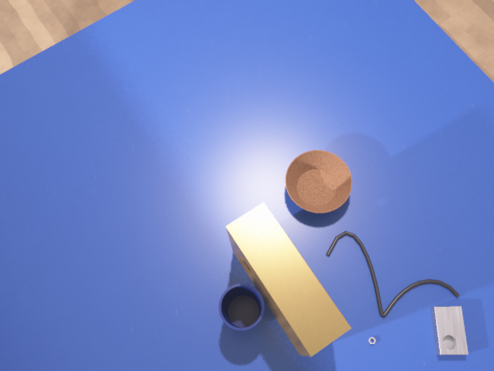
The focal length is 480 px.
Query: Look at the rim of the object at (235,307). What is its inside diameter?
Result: 0.058 metres
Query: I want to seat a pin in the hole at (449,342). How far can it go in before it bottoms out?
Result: 0.014 metres
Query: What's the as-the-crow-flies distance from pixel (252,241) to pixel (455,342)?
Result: 0.369 metres
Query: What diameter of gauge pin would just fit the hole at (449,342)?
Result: 0.021 metres
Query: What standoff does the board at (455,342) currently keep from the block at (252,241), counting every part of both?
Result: 0.160 metres
